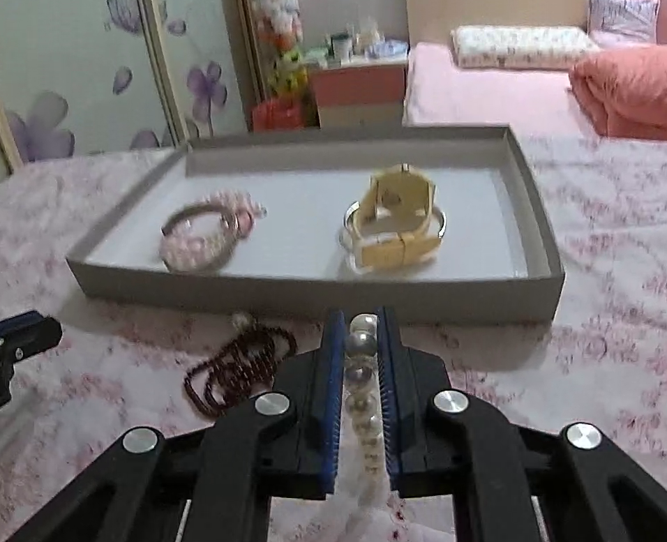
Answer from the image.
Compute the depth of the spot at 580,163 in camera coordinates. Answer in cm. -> ~34.1 cm.
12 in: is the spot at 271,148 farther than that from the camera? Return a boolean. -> True
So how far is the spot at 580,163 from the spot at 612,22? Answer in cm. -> ~188.5 cm.
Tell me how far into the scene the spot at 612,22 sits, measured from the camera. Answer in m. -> ~1.468 m.
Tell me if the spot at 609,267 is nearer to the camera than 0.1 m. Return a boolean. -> False
